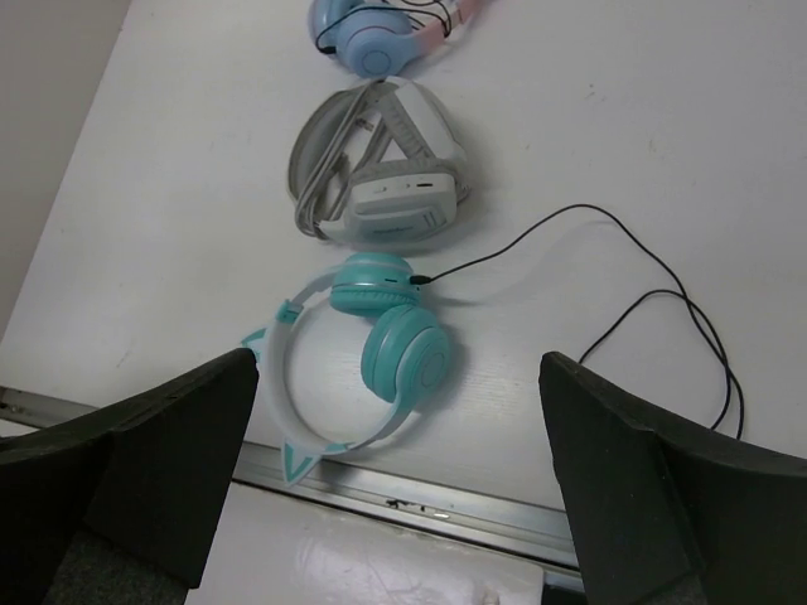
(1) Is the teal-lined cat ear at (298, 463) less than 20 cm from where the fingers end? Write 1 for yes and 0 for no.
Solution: 0
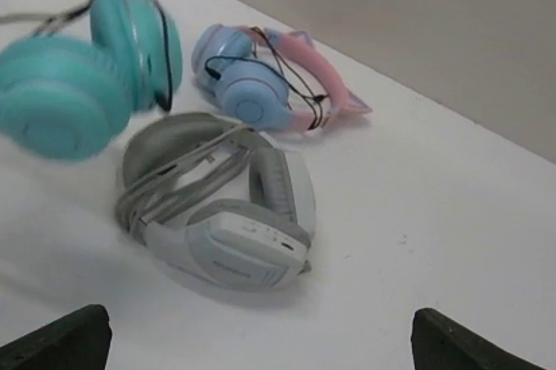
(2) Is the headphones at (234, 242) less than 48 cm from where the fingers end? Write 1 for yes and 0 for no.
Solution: 1
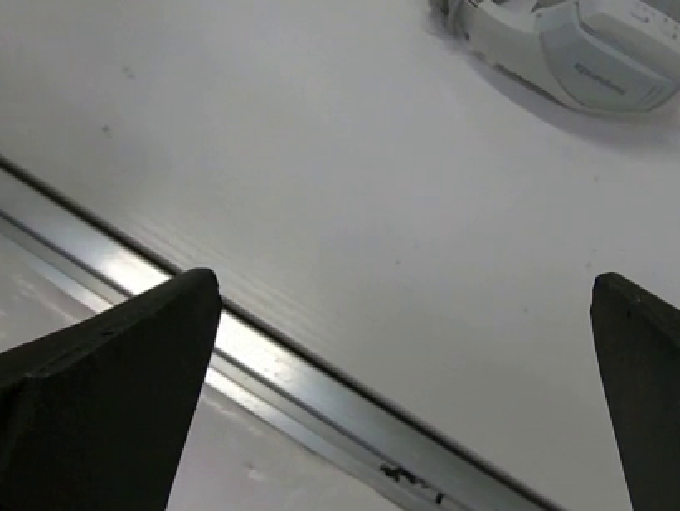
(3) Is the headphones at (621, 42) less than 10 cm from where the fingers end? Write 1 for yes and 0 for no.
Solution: 0
